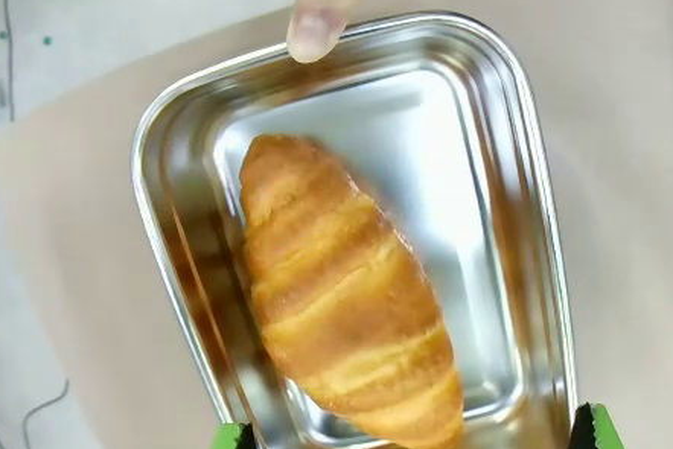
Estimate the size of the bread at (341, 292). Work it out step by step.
Real span ≈ 12.1 cm
Edge pixels: (292, 137), (387, 439)
Span in pixels = √((387 - 292)² + (439 - 137)²) = 317 px
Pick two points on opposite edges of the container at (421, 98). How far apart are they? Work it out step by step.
Real span ≈ 12.8 cm
Edge pixels: (179, 319), (558, 240)
Span in pixels = √((558 - 179)² + (319 - 240)²) = 387 px
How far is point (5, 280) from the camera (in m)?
1.175
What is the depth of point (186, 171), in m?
0.194
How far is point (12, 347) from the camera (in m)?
1.235
